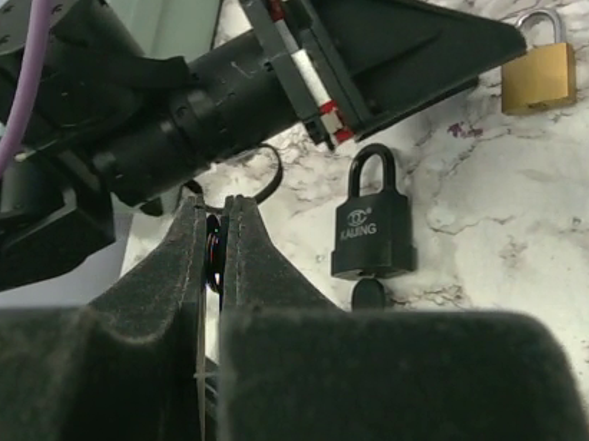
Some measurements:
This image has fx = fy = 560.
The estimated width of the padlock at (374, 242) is 48 millimetres.
